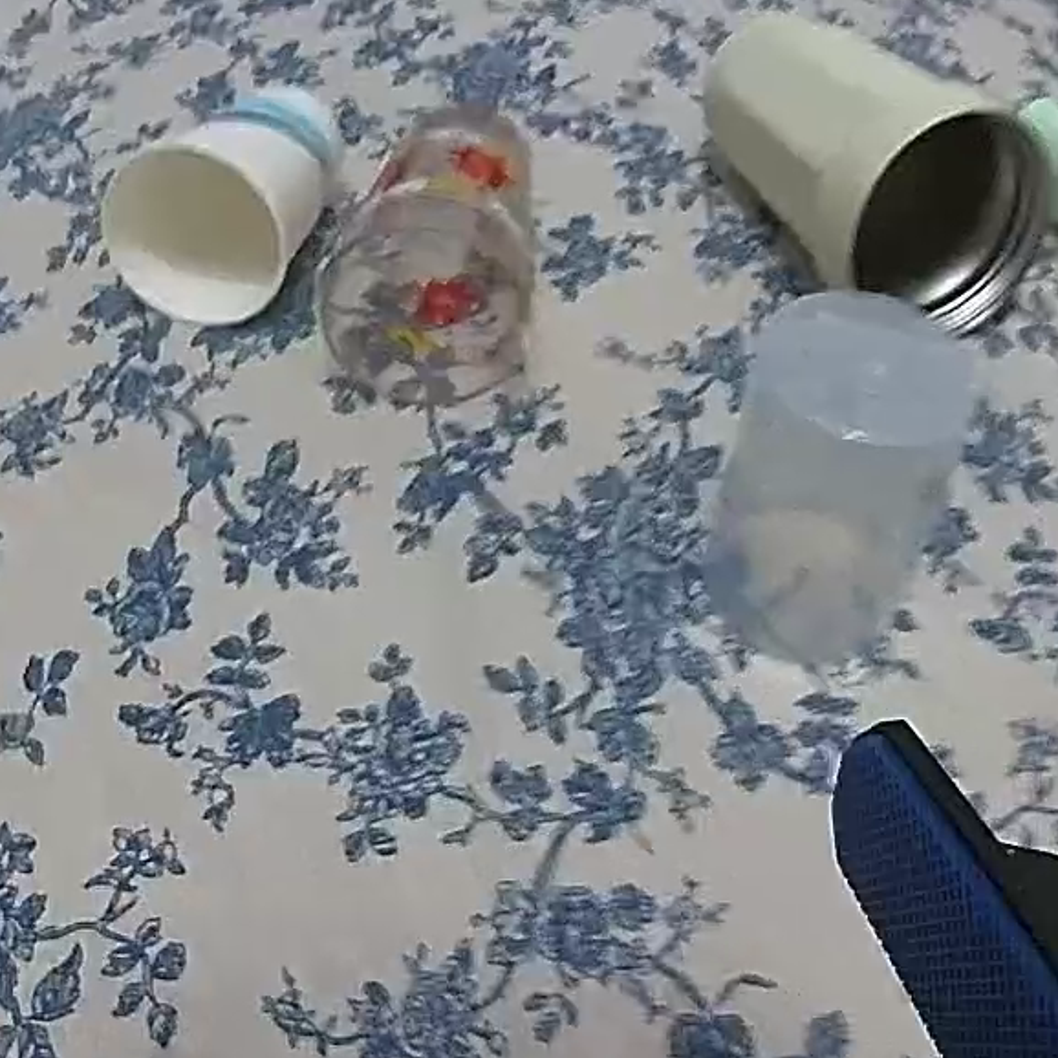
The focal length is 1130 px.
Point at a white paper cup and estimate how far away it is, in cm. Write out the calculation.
Pixel: (209, 216)
Endpoints: (191, 130), (274, 297)
Span in pixels = sqrt((274 - 191)^2 + (297 - 130)^2) = 186 px
Real span ≈ 6.5 cm
Distance = focal length * real span / span in pixels = 1130 * 6.5 / 186 = 39.5 cm
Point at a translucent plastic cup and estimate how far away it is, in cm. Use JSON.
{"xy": [861, 398], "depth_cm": 24.0}
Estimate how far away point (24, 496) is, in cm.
34.4
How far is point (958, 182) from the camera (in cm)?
37.5
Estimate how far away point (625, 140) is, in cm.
48.4
